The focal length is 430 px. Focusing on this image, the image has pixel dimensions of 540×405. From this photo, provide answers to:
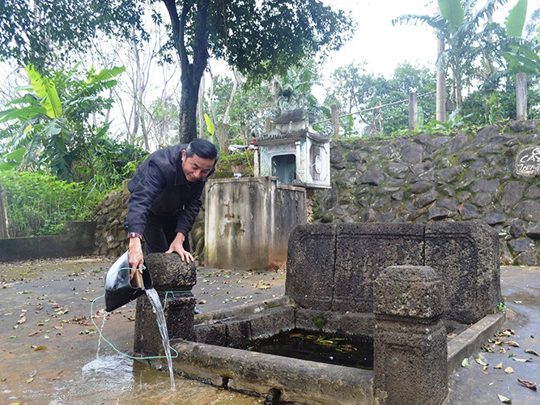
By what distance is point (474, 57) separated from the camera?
1298 centimetres

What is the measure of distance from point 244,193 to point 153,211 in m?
4.40

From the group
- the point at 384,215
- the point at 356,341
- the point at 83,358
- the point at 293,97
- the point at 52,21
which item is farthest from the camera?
the point at 293,97

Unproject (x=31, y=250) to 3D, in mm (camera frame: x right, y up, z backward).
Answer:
(-5650, -1141, -10542)

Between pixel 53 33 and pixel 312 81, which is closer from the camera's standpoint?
pixel 53 33

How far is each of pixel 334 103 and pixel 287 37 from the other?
19187mm

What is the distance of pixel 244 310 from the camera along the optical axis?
4.06 m

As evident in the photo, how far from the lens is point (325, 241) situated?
420cm

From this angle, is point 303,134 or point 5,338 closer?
point 5,338

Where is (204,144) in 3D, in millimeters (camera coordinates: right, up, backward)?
(-492, 437, -3297)

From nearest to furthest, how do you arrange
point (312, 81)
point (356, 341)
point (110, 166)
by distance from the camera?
point (356, 341) < point (110, 166) < point (312, 81)

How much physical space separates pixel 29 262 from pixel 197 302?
664 centimetres

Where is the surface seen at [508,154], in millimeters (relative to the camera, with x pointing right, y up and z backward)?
(5178, 1045, -9186)

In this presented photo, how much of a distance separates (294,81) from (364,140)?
27.9 ft

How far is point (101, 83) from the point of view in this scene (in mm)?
13674

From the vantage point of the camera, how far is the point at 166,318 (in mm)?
3145

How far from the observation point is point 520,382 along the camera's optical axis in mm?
2551

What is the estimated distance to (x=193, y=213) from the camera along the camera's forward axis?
12.5 feet

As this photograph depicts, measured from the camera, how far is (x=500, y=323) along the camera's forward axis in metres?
3.69

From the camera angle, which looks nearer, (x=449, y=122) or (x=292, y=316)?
(x=292, y=316)

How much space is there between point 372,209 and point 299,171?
2.72m

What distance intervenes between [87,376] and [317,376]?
158cm

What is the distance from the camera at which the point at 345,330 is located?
403 cm
